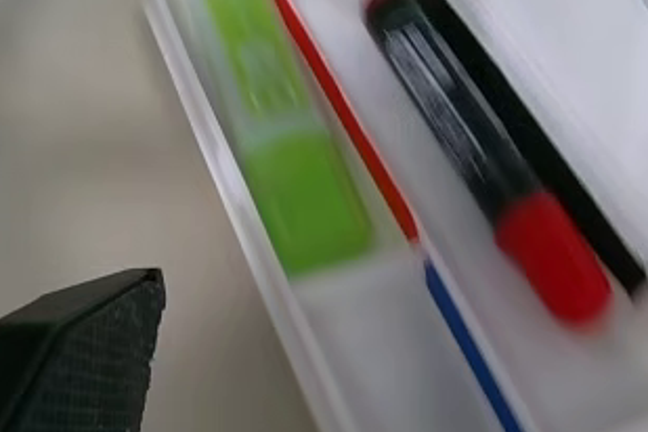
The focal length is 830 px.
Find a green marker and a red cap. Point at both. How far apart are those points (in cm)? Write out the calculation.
Green marker: pixel (296, 175), depth ≈ 21.5 cm
Red cap: pixel (533, 231), depth ≈ 21.0 cm
Offset in the image plane ≈ 6.2 cm
Depth offset = 21.5 − 21.0 = 0.5 cm
Distance = √(offset in the image plane² + depth offset²) = √(6.2² + 0.5²) = 6.2 cm
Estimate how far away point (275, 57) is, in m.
0.242
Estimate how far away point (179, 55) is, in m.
0.256
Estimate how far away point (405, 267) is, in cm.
22.3
